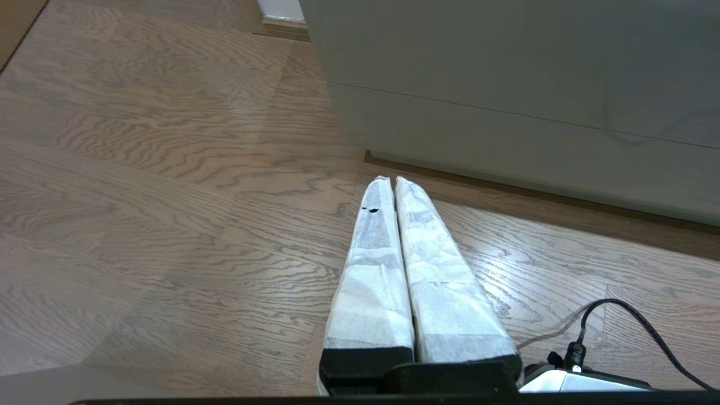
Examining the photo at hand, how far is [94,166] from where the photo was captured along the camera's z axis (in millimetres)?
1074

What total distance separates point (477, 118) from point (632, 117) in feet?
0.720

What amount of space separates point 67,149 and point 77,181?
12.5 centimetres

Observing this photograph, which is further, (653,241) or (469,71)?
(653,241)

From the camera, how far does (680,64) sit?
0.413m

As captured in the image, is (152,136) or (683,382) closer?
(683,382)

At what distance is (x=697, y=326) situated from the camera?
787 millimetres

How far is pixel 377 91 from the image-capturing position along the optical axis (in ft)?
2.056

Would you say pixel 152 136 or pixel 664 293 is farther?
pixel 152 136

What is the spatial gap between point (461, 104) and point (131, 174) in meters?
0.943

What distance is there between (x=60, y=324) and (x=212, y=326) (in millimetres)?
425

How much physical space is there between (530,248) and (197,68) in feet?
3.543

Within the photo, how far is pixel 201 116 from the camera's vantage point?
42.15 inches

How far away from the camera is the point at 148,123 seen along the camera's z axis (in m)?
1.087

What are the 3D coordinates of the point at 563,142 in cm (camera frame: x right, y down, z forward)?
(34.8, -11.5, 62.6)

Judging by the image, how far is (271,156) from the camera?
1.007m

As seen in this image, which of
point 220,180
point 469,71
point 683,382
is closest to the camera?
point 469,71

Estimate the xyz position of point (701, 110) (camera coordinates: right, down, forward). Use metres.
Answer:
(0.446, -0.129, 0.476)

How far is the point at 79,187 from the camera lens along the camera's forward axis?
1.061 meters

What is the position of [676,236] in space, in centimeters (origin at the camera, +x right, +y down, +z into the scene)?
(73.1, 6.4, 84.1)

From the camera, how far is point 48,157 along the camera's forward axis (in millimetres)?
1108

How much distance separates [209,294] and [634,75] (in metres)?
0.938

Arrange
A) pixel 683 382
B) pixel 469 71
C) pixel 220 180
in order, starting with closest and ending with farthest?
pixel 469 71
pixel 683 382
pixel 220 180
